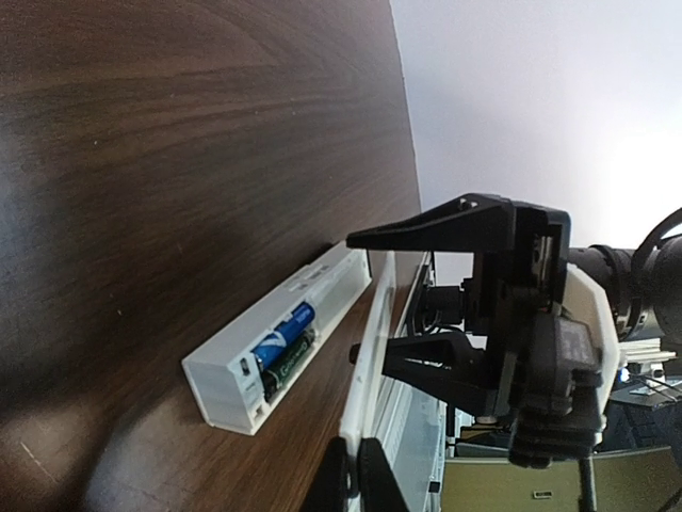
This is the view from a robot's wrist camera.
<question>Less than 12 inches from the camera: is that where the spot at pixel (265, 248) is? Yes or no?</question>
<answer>yes</answer>
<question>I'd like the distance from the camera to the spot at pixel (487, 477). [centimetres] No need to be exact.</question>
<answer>about 235 centimetres</answer>
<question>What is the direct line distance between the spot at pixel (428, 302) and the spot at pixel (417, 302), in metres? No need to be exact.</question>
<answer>about 0.04 metres</answer>
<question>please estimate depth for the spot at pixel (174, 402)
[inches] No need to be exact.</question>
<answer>about 4 inches</answer>
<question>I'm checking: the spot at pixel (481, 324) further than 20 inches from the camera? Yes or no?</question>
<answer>no</answer>
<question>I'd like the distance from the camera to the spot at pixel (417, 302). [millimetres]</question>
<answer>about 505 millimetres</answer>
